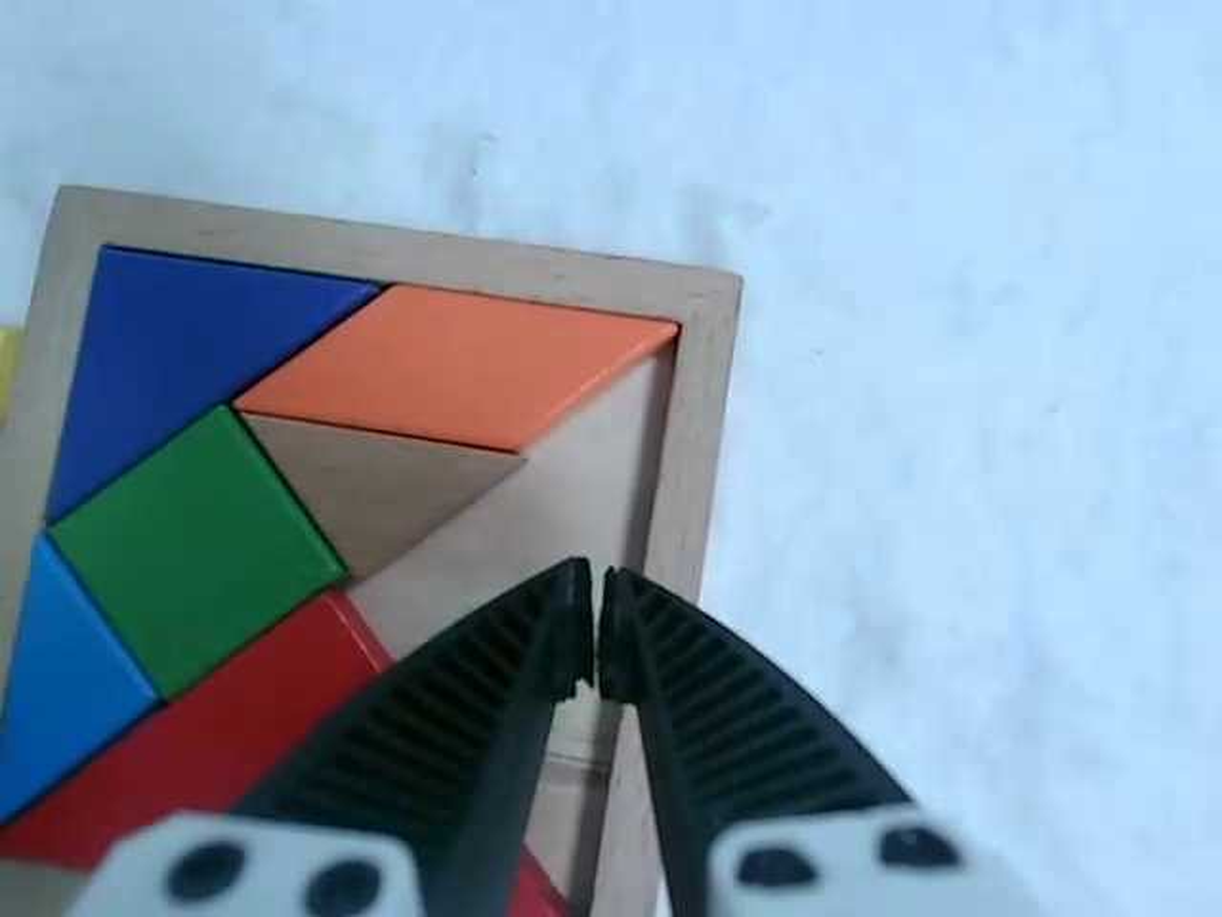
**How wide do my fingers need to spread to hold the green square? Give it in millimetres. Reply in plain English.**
Around 37 millimetres, I'd say.

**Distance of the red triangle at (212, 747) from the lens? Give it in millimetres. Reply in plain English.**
Roughly 136 millimetres.

